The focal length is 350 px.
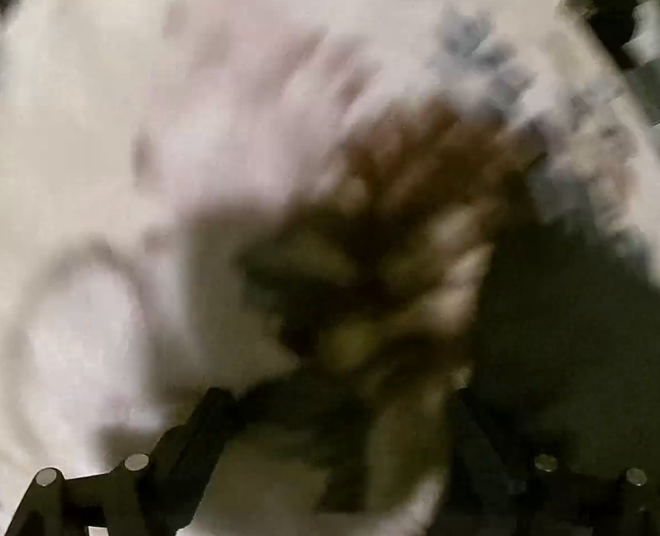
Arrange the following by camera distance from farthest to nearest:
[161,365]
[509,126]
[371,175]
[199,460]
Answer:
[509,126], [371,175], [161,365], [199,460]

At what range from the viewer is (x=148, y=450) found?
102 millimetres

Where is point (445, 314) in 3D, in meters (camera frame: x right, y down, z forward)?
(0.048, 0.019, 0.137)

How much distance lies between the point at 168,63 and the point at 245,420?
0.483 feet

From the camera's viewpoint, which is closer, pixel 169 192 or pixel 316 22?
pixel 169 192

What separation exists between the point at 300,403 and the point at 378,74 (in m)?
0.147

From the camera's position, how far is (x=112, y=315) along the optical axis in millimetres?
101

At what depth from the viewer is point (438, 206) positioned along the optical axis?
0.142 meters

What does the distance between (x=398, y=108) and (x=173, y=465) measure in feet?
0.515

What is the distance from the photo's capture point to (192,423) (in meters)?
0.086

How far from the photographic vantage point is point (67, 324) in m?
0.096

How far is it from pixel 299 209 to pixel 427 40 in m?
0.130

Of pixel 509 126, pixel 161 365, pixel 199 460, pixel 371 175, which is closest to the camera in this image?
pixel 199 460

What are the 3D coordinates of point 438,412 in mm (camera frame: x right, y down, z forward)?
(46, 61, 131)

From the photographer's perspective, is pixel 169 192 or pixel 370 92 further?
pixel 370 92

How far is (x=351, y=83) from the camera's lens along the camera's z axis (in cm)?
13.7

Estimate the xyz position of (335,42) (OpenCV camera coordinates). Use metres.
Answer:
(0.002, -0.108, 0.139)

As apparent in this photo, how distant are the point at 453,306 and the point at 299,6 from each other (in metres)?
0.163

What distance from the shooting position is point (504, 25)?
184 mm

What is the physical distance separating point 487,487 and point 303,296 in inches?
3.40

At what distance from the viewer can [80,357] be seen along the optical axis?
0.321ft

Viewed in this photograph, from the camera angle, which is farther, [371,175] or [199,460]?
[371,175]

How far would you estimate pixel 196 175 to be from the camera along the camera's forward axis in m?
0.115
